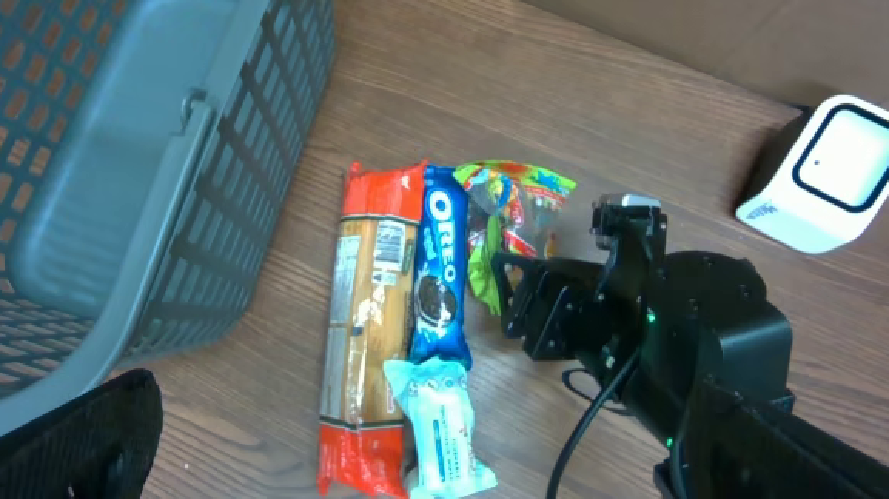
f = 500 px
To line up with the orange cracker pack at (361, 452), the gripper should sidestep left.
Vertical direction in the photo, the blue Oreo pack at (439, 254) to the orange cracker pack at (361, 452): down.
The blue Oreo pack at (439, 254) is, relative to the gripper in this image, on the right.
